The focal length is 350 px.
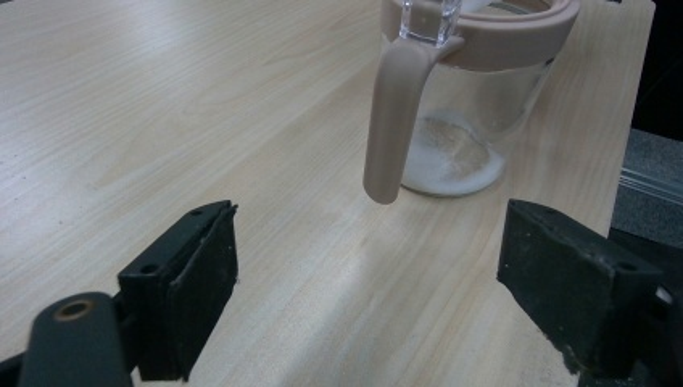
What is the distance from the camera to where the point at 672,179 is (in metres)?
0.966

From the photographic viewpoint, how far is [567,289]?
2.83 inches

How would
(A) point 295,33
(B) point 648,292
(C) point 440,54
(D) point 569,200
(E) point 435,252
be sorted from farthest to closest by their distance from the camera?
1. (A) point 295,33
2. (D) point 569,200
3. (E) point 435,252
4. (C) point 440,54
5. (B) point 648,292

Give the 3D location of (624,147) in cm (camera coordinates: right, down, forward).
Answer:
(18.3, -3.0, 22.5)

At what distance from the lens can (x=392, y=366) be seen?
13.5 cm

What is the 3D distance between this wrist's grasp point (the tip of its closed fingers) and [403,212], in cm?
7.8

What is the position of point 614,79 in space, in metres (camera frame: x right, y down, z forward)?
(0.222, -0.093, 0.282)

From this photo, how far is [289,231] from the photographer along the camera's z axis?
0.178m

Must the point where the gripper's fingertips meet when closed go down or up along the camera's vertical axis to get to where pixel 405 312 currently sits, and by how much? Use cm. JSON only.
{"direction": "down", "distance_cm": 4.3}

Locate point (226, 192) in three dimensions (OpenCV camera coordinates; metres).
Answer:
(-0.064, -0.001, 0.195)

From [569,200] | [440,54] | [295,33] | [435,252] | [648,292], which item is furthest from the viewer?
[295,33]

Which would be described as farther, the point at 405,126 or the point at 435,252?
the point at 435,252

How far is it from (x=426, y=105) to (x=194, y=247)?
0.118 meters

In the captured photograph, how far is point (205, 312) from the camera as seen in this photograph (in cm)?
7.9

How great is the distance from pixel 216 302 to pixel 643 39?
0.442 metres

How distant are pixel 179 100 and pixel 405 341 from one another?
0.737 ft

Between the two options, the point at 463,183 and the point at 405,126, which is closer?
the point at 405,126

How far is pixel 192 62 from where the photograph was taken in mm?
296

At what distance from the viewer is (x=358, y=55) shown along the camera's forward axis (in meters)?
0.306

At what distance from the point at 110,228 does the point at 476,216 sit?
190mm

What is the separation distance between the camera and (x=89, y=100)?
0.834 ft

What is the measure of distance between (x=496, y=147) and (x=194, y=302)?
0.160m

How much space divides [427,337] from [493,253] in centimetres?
5.6

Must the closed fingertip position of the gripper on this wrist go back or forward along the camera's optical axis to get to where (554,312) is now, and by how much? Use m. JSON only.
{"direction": "back", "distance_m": 0.038}

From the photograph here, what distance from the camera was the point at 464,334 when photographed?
14.4 cm

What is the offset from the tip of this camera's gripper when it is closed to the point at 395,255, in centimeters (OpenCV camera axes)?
(1.6, 2.2, 5.6)
